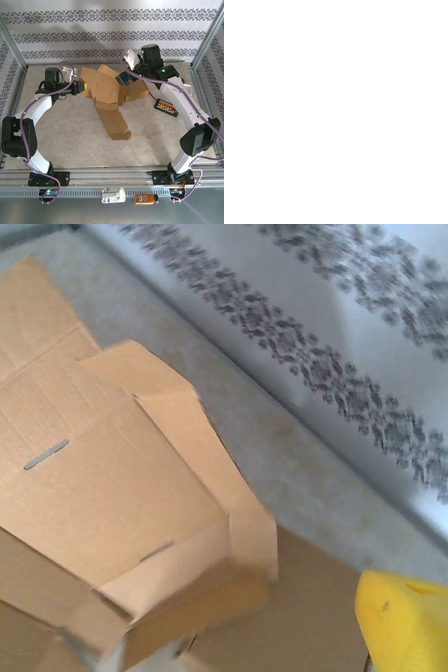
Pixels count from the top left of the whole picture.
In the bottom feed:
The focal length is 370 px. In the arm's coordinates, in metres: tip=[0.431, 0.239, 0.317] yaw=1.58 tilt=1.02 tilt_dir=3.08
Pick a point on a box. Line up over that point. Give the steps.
Box: pixel (102, 486)
Where the gripper would land: (142, 657)
Error right in the picture ≈ -0.039 m
Error up in the picture ≈ 0.109 m
Picture right, in the arm's axes = (cos(yaw), sin(yaw)) = (cos(1.58), sin(1.58)) = (-0.009, 1.000)
Picture up, in the arm's axes = (-sin(yaw), cos(yaw)) = (-1.000, -0.009)
Move = error right * picture right + error up * picture up = -0.039 * (-0.009, 1.000) + 0.109 * (-1.000, -0.009) = (-0.109, -0.040) m
New position = tip + move = (0.431, 0.239) + (-0.109, -0.040) = (0.322, 0.199) m
Distance to move = sqrt((-0.109)^2 + (-0.040)^2) = 0.116 m
Lined up to begin with (within 0.02 m)? 0.116 >= 0.02, so no
